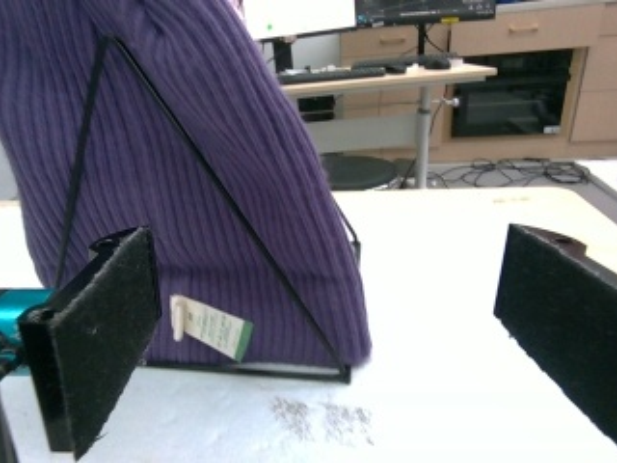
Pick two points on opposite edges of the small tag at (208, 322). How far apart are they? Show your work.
Real span ~ 2.0 cm
Opposite edges: (202, 341), (214, 308)
Span in the image = sqrt((214 - 202)**2 + (341 - 308)**2) = 35 px
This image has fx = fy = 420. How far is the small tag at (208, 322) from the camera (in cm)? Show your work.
Depth = focal length * real span / span in the image = 420 * 2.0 / 35 = 24.0 cm
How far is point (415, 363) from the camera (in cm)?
23.3
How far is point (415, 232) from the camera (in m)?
0.377
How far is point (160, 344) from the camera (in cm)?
24.9
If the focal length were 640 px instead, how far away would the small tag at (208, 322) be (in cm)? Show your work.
Depth = focal length * real span / span in the image = 640 * 2.0 / 35 = 36.6 cm
